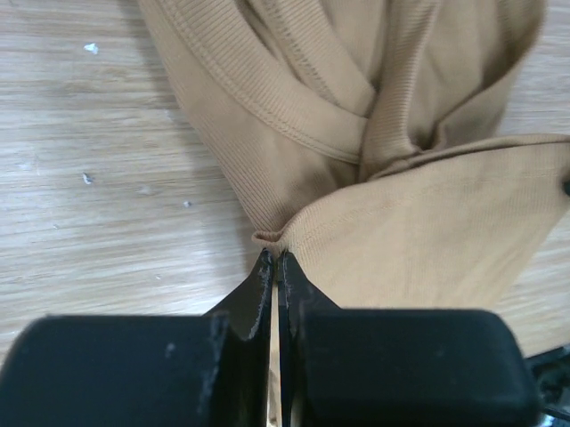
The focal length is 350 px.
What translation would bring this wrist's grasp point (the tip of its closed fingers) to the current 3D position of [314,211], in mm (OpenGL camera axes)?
(16, 20, -5)

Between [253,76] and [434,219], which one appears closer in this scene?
[253,76]

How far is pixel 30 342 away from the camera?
1.26 inches

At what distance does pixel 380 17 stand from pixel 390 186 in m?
0.082

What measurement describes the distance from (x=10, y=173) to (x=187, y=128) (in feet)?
0.250

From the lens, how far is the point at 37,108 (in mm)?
141

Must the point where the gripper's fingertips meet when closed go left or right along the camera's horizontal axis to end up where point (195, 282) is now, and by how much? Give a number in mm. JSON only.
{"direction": "left", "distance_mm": 46}

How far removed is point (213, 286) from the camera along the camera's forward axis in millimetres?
197

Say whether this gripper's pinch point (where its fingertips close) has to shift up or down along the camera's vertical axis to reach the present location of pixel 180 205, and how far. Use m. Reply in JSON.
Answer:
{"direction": "up", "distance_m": 0.023}

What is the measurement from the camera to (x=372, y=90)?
0.177 meters

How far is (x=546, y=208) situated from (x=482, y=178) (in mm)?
48

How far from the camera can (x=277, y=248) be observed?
0.483 ft

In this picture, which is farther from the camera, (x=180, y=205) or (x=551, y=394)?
(x=551, y=394)

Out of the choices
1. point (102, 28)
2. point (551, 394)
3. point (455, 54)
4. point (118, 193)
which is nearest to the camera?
point (102, 28)

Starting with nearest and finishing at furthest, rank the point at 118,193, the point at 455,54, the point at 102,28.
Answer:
the point at 102,28 < the point at 118,193 < the point at 455,54

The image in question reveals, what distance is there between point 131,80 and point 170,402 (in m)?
0.151

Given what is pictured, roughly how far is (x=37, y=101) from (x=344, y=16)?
13.7 centimetres

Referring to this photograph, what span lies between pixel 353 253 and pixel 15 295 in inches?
6.47

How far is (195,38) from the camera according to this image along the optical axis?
0.141 metres

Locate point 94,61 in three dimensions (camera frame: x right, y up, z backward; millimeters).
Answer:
(-78, 63, -142)

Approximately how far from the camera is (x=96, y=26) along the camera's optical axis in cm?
13.8

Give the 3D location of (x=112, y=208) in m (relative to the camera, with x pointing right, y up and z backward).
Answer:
(-0.082, 0.003, -0.165)

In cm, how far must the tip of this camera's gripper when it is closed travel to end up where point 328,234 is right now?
2.9

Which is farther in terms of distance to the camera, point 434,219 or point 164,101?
point 434,219

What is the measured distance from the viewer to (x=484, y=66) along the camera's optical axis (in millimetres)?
194

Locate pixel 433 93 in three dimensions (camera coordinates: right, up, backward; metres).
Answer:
(0.081, 0.067, -0.190)

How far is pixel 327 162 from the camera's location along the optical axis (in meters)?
0.181
